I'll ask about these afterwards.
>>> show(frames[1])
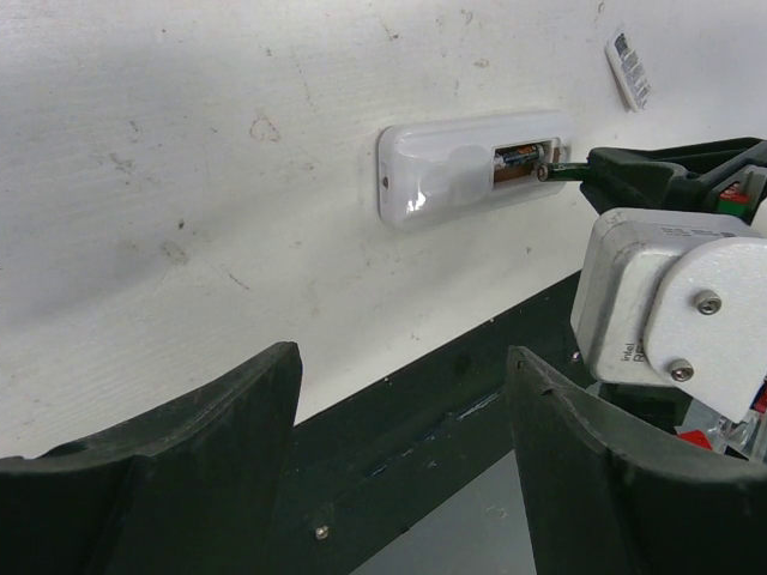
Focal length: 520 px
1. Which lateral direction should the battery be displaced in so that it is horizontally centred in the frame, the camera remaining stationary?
Left.
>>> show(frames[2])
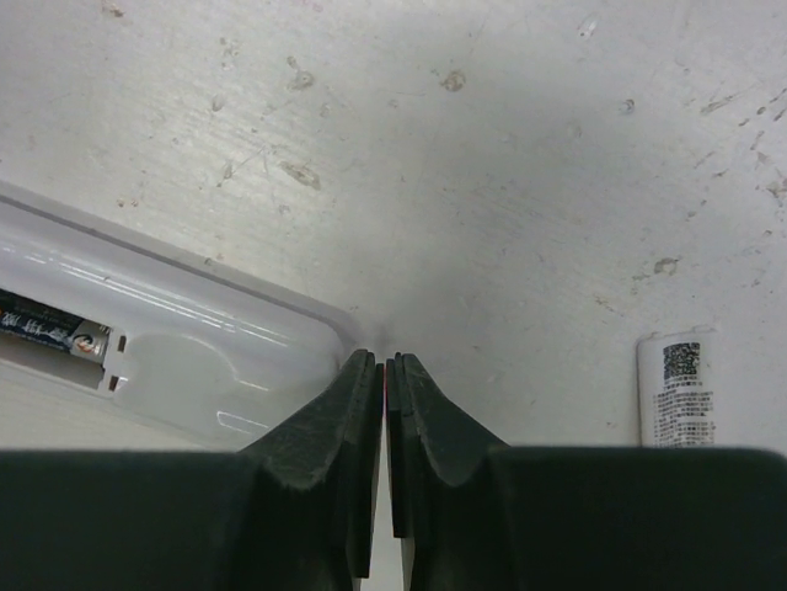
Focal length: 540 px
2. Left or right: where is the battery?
Left.
